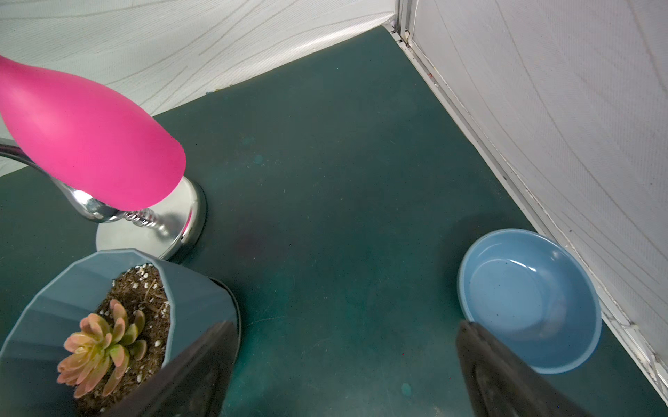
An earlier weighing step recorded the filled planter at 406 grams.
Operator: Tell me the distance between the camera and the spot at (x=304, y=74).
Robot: approx. 0.434 m
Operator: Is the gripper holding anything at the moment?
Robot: No, nothing
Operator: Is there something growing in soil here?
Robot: Yes, a small succulent-like plant is sitting in soil.
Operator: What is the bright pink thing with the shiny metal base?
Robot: It looks like a desk lamp with a pink shade.
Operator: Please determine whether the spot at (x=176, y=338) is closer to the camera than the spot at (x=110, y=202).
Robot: yes
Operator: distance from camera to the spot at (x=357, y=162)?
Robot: approx. 0.352 m
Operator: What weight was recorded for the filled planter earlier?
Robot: 406 grams
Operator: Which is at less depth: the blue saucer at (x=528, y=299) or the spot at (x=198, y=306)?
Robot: the spot at (x=198, y=306)
